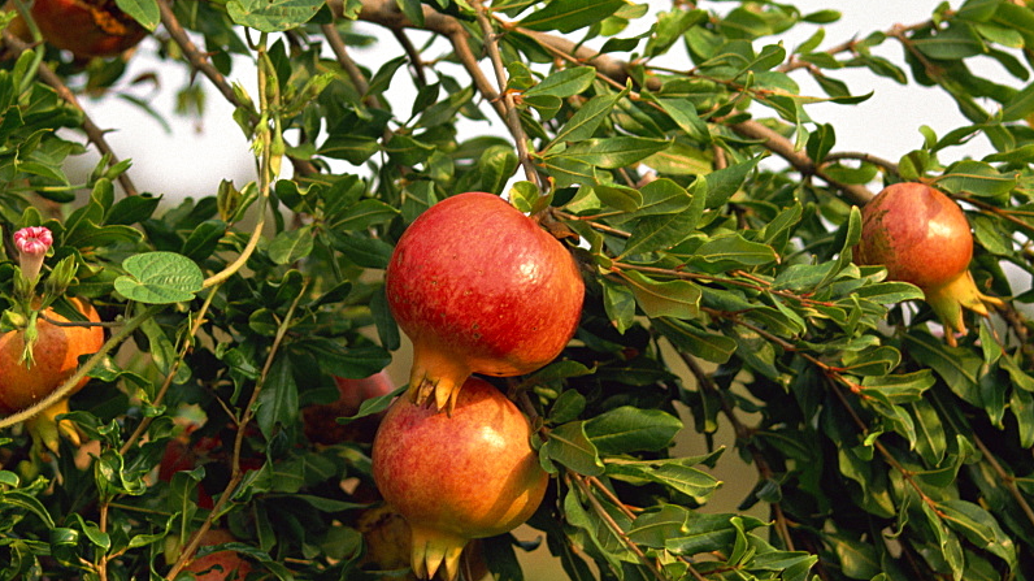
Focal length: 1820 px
1. Depth of the green leaf at 272,0 from the viewer?
A: 412 millimeters B: 833 millimeters C: 203 millimeters
B
2. is the ripe pomegranate at 479,294 thinner than 40 millimeters across
A: No B: Yes
A
